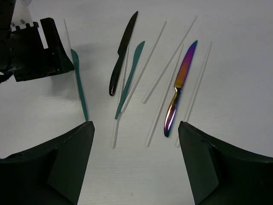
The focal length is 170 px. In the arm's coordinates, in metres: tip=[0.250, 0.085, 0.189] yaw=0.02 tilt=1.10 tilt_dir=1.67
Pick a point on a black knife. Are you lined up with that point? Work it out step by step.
Black knife: at (122, 53)
Spot straight below the gripper: (152, 134)
Error right in the picture: about -0.062 m
Error up in the picture: about 0.181 m
Picture right, in the arm's axes = (cos(yaw), sin(yaw)) = (cos(0.02), sin(0.02)) = (1.000, 0.020)
Picture up, in the arm's axes = (-sin(yaw), cos(yaw)) = (-0.020, 1.000)
Move = error right * picture right + error up * picture up = -0.062 * (1.000, 0.020) + 0.181 * (-0.020, 1.000) = (-0.066, 0.180) m
Target = tip + move = (0.250, 0.085) + (-0.066, 0.180) = (0.184, 0.265) m
Length of the move = sqrt((-0.066)^2 + 0.180^2) = 0.192 m
Lined up (within 0.02 m)? 0.192 >= 0.02, so no
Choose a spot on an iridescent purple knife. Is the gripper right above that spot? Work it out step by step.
Iridescent purple knife: at (181, 81)
Spot straight below the gripper: (152, 134)
Error right in the picture: about 0.062 m
Error up in the picture: about 0.104 m
Picture right, in the arm's axes = (cos(yaw), sin(yaw)) = (cos(0.02), sin(0.02)) = (1.000, 0.020)
Picture up, in the arm's axes = (-sin(yaw), cos(yaw)) = (-0.020, 1.000)
Move = error right * picture right + error up * picture up = 0.062 * (1.000, 0.020) + 0.104 * (-0.020, 1.000) = (0.060, 0.105) m
Target = tip + move = (0.250, 0.085) + (0.060, 0.105) = (0.310, 0.190) m
Length of the move = sqrt(0.060^2 + 0.105^2) = 0.121 m
Lined up (within 0.02 m)? 0.121 >= 0.02, so no
